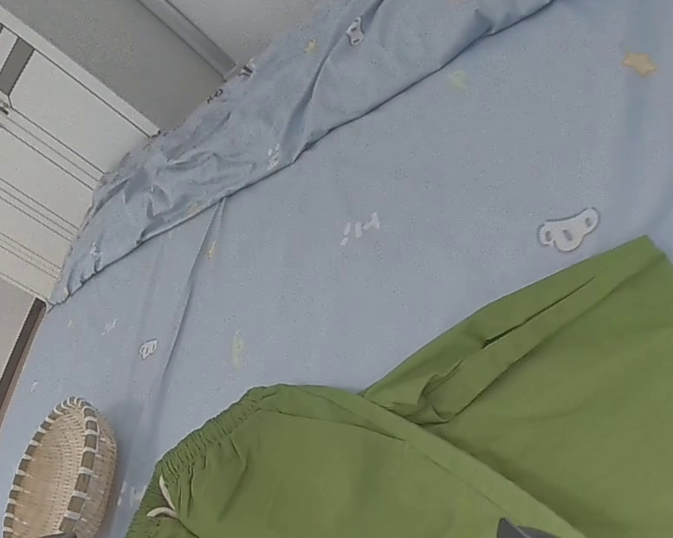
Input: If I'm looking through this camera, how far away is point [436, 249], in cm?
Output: ~41.7 cm
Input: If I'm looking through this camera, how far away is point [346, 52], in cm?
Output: ~66.1 cm
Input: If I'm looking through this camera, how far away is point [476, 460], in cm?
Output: ~26.4 cm
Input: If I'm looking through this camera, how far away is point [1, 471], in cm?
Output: ~83.8 cm
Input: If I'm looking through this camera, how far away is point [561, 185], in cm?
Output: ~36.8 cm
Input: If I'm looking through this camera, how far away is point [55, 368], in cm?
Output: ~93.1 cm
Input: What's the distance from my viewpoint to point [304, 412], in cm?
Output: ~37.8 cm
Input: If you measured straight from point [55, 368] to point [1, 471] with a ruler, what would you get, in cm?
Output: ~30.5 cm
